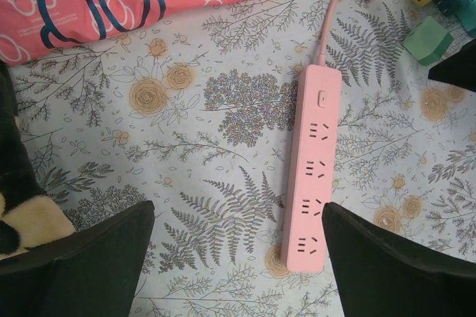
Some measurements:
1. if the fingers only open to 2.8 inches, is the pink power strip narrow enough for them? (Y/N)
Y
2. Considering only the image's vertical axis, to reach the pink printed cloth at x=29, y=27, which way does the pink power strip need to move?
up
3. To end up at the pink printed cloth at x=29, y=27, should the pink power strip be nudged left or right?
left
